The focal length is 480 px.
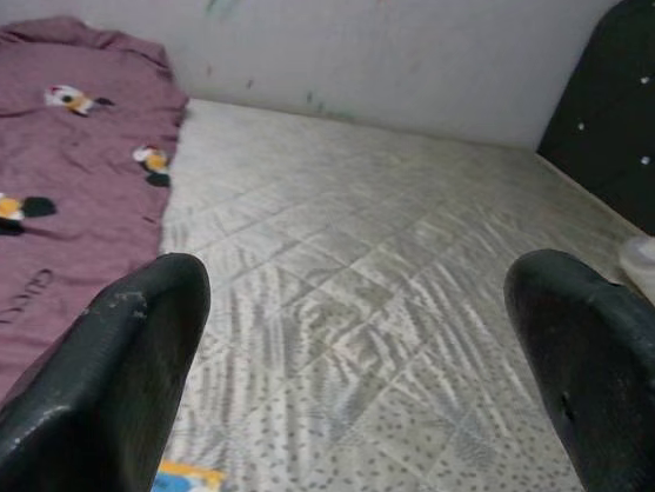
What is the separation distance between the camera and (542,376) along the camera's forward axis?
0.293ft

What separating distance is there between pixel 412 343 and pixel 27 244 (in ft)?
1.798

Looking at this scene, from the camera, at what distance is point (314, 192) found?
1015 millimetres

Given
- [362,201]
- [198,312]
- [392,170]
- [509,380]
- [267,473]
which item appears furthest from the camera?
[392,170]

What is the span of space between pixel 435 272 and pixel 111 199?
1.854 feet

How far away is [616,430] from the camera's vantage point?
6.7 cm

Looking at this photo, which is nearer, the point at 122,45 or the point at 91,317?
the point at 91,317

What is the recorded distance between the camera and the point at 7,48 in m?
1.078

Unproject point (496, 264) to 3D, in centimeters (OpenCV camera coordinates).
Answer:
(32.9, 3.6, 93.3)

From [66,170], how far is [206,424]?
0.551m

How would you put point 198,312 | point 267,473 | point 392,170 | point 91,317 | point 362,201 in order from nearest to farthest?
point 91,317
point 198,312
point 267,473
point 362,201
point 392,170

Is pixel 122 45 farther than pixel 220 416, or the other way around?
pixel 122 45

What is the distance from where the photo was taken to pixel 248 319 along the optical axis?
2.139ft

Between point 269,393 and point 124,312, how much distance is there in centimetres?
51.5

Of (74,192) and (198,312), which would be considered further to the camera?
(74,192)

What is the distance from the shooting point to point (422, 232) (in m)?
0.977

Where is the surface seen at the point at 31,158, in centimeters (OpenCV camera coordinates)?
(-50.7, -15.0, 82.3)

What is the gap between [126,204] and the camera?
78.7 centimetres

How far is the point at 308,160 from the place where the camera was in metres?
1.150

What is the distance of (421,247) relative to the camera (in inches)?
36.19

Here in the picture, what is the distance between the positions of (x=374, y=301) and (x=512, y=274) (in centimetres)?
65.1

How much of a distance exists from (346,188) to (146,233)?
1.544 feet

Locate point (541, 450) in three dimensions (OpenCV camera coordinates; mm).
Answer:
(257, 245, 573)
